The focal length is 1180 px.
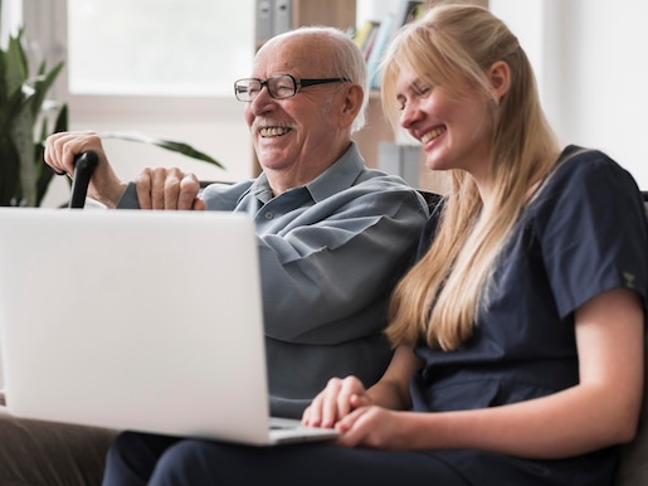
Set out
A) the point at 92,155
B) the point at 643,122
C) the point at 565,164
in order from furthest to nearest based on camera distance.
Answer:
the point at 643,122 → the point at 92,155 → the point at 565,164

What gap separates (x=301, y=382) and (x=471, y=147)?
0.47 m

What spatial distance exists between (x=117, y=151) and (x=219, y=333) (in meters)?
3.36

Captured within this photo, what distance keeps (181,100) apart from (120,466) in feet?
11.1

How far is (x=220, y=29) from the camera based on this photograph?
16.4 ft

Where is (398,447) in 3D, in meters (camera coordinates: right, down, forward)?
(0.09, 0.26, 1.49)

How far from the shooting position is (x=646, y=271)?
1.52 metres

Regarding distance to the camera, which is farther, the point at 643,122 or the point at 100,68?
the point at 100,68

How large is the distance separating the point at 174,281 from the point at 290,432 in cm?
24

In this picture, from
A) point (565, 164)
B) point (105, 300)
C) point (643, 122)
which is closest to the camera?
point (105, 300)

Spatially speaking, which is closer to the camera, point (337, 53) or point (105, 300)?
point (105, 300)

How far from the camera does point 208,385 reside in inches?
52.7

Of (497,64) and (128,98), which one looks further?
(128,98)

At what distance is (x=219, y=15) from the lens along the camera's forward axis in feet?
16.4

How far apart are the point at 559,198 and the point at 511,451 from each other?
1.13ft

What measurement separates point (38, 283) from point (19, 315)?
59 mm

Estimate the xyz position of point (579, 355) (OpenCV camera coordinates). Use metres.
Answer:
(0.33, 0.15, 1.53)

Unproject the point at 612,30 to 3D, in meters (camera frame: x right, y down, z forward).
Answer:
(0.96, -0.70, 3.94)

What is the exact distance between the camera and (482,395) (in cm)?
163

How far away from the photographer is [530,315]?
1.59 metres

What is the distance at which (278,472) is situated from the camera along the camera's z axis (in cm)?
140

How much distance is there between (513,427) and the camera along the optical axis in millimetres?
1500

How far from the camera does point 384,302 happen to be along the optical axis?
6.40ft
